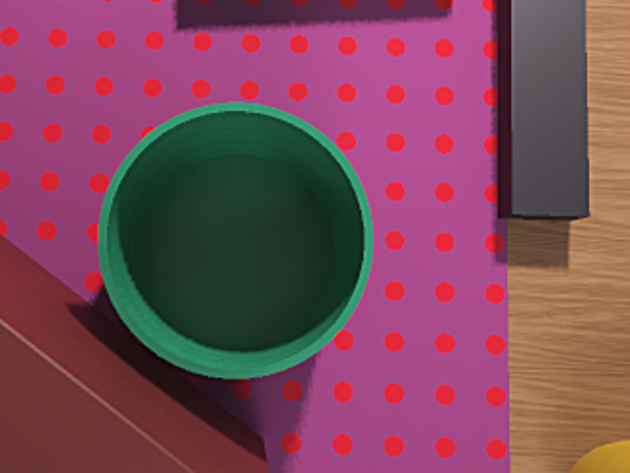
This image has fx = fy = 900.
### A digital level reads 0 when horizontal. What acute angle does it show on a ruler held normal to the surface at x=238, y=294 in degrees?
90

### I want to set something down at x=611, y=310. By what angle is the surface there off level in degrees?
0

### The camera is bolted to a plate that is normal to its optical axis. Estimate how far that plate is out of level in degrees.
6

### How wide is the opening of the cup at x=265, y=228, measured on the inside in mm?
92

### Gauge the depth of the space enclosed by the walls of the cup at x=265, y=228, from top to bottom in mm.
90

